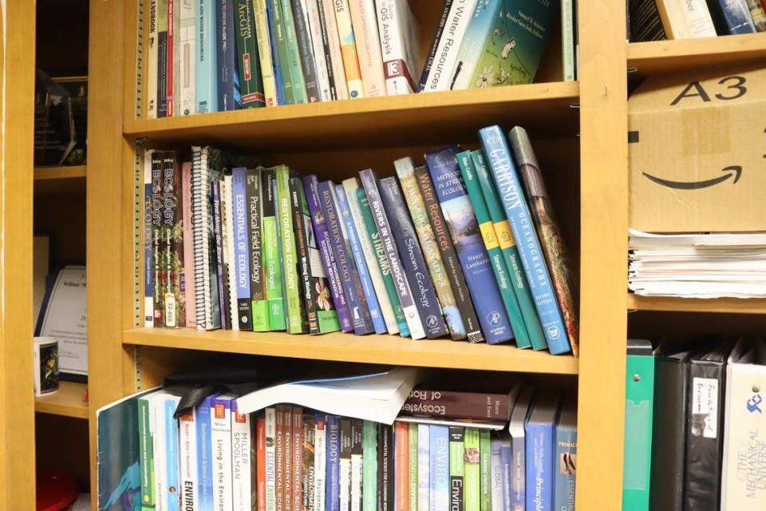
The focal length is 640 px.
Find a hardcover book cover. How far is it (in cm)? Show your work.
Position in the image: (468, 244)
Edges: (438, 150), (500, 342)
Apparent size = √((500 − 438)² + (342 − 150)²) = 202 px
Physical size ≈ 24.7 cm
Distance from the camera = focal length × physical size ÷ apparent size = 640 × 24.7 ÷ 202 = 78.3 cm
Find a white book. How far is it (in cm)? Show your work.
Position in the image: (370, 255)
Edges: (348, 179), (394, 334)
Apparent size = √((394 − 348)² + (334 − 179)²) = 162 px
Physical size ≈ 21.2 cm
Distance from the camera = focal length × physical size ÷ apparent size = 640 × 21.2 ÷ 162 = 83.8 cm
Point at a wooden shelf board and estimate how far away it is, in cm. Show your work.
Position in the image: (372, 120)
Edges: (126, 133), (576, 101)
Apparent size = √((576 − 126)² + (133 − 101)²) = 451 px
Physical size ≈ 57.0 cm
Distance from the camera = focal length × physical size ÷ apparent size = 640 × 57.0 ÷ 451 = 80.9 cm
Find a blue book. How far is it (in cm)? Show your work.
Position in the image: (525, 238)
Edges: (490, 126), (562, 351)
Apparent size = √((562 − 490)² + (351 − 126)²) = 236 px
Physical size ≈ 26.9 cm
Distance from the camera = focal length × physical size ÷ apparent size = 640 × 26.9 ÷ 236 = 72.9 cm
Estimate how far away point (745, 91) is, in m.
0.653
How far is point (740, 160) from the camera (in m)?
0.642
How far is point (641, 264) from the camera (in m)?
0.676
